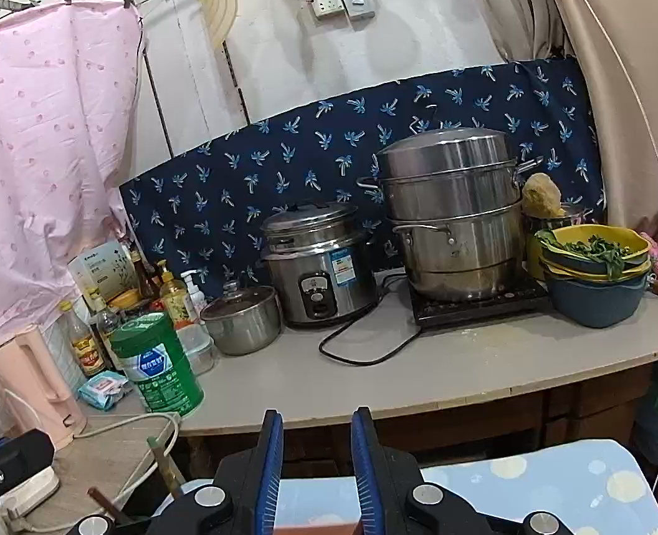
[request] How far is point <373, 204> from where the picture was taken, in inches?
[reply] I'd estimate 41.8 inches.
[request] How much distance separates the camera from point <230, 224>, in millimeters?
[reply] About 1155 millimeters.
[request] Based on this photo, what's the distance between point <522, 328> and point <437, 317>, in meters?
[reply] Roughly 0.172 meters in a straight line.
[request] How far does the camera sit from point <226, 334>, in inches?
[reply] Point <226, 334> sits about 33.5 inches away.
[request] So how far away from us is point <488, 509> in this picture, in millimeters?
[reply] Somewhere near 351 millimeters.
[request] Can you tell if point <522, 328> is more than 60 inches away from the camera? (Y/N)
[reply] N
